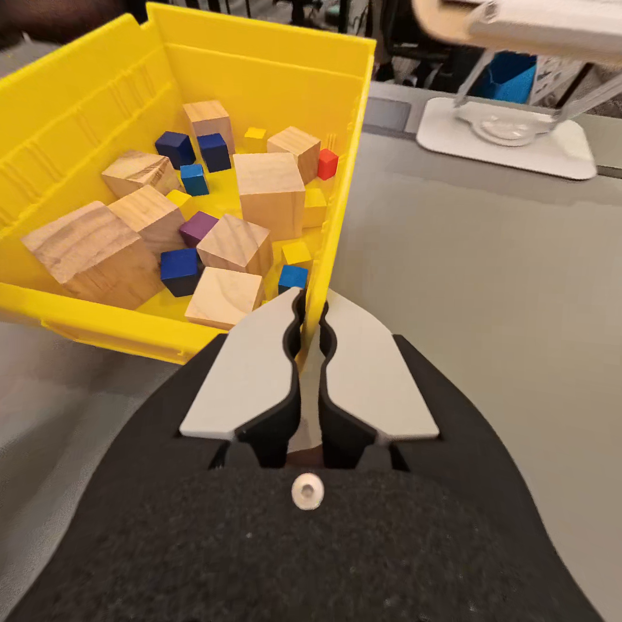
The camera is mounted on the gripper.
The point at x=203, y=81 and the point at x=321, y=315: distance? (Unit: cm)
Approximately 31.2 cm.
depth of the point at x=242, y=419
(Unit: cm)
Approximately 6.6 cm.
Need depth of the point at x=321, y=315 from the camera. (Unit: cm)
Approximately 10.7 cm.
which of the point at x=203, y=81 and the point at x=319, y=398 does the camera see from farther away
The point at x=203, y=81.
Give me the range from the camera to the point at x=379, y=535. (Unit: cm)
Approximately 4.4 cm.
